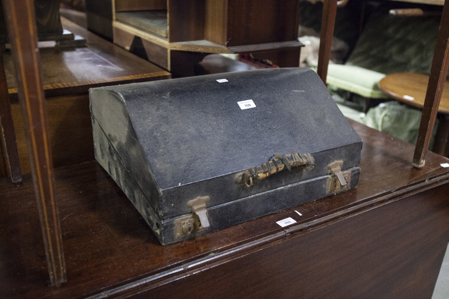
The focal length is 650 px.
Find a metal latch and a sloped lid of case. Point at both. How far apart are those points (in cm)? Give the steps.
Metal latch: at (200, 209), depth ~ 120.2 cm
Sloped lid of case: at (229, 125), depth ~ 127.7 cm
Offset in the image plane ~ 16.7 cm
Depth offset = 127.7 - 120.2 = 7.5 cm
Straight-line distance = sqrt(offset in the image plane**2 + depth offset**2) = sqrt(16.7**2 + 7.5**2) = 18.3 cm
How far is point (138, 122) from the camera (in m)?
1.21
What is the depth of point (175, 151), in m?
1.20
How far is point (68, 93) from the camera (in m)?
1.51
